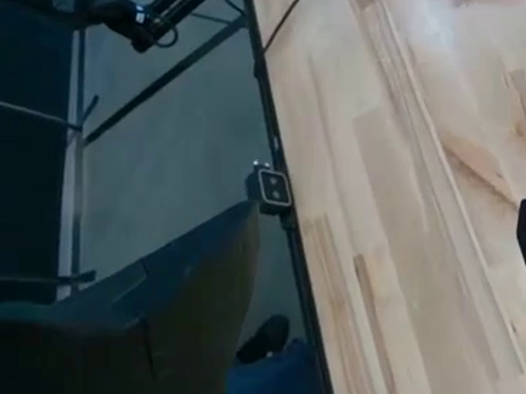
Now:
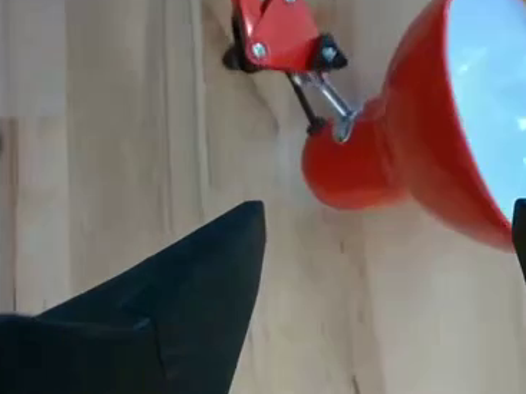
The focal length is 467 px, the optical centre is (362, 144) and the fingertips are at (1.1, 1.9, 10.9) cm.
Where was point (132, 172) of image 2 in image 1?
[436, 268]
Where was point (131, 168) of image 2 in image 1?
[434, 266]
